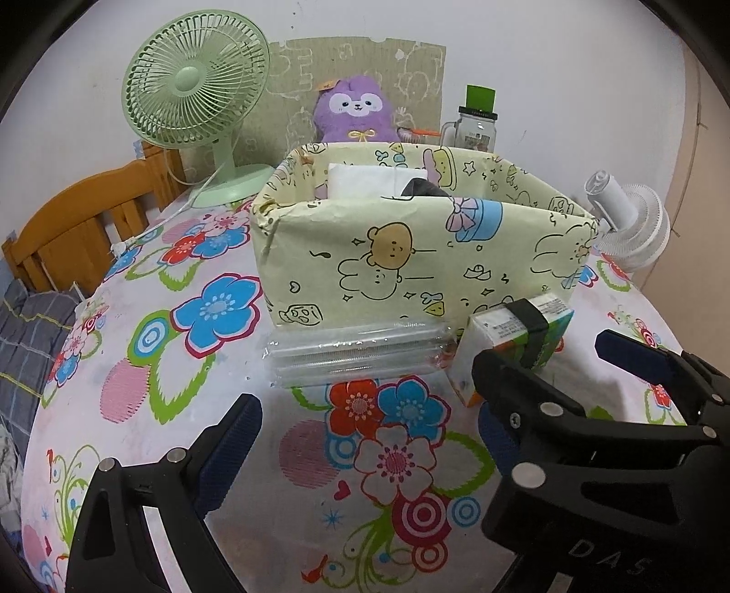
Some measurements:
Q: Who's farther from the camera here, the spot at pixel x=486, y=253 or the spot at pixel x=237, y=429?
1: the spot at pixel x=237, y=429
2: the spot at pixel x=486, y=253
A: 2
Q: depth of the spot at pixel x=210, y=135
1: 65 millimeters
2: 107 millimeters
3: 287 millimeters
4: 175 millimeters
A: 3
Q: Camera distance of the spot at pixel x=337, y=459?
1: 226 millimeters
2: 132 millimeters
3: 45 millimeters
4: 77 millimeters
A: 2
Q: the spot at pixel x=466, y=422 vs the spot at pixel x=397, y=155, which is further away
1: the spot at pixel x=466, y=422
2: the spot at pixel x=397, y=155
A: 2
